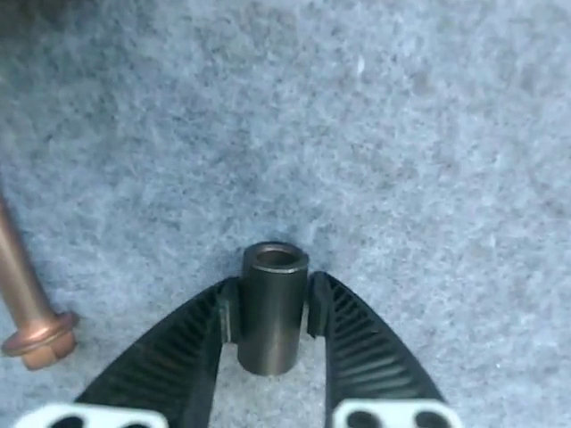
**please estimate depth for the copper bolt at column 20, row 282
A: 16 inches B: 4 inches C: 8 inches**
B

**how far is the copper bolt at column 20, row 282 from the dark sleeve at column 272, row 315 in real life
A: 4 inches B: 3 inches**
B

